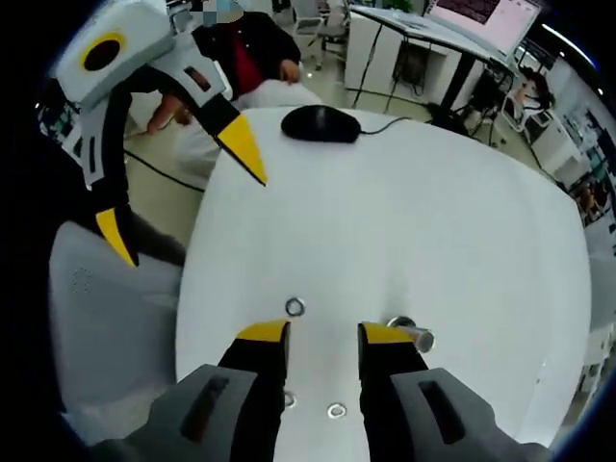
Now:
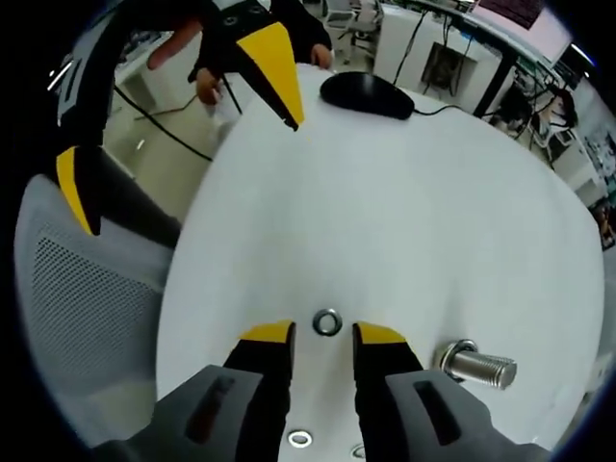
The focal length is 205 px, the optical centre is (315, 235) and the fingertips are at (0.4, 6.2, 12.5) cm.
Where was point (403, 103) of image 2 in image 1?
[351, 128]
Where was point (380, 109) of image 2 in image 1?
[332, 137]
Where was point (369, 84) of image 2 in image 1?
[321, 116]
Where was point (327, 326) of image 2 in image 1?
[294, 309]
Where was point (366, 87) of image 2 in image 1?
[319, 119]
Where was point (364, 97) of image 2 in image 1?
[318, 130]
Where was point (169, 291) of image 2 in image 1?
[183, 300]
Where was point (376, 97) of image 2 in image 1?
[328, 128]
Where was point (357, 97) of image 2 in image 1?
[312, 130]
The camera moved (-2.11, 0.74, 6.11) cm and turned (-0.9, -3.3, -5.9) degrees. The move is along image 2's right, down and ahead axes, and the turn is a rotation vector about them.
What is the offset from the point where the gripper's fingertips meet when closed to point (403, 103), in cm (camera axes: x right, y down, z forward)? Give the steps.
Same point in image 1: (351, 128)
Lens distortion: too large to triangulate
Estimated depth ≈ 18.0 cm
Right of the camera ≈ 10.0 cm
Down from the camera ≈ -15.0 cm
Offset = (right, down, depth) - fingertips = (10.0, -15.0, 18.0) - (0.4, 6.2, 12.5) = (9.6, -21.2, 5.5) cm
Would the fingertips close on that exact spot? no
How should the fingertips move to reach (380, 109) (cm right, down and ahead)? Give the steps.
Same point in image 1: (332, 137)
Lens distortion: too large to triangulate
Estimated depth ≈ 18.5 cm
Right of the camera ≈ 7.2 cm
Down from the camera ≈ -13.9 cm
Offset = (right, down, depth) - fingertips = (7.2, -13.9, 18.5) - (0.4, 6.2, 12.5) = (6.8, -20.1, 6.0) cm
Would the fingertips close on that exact spot? no
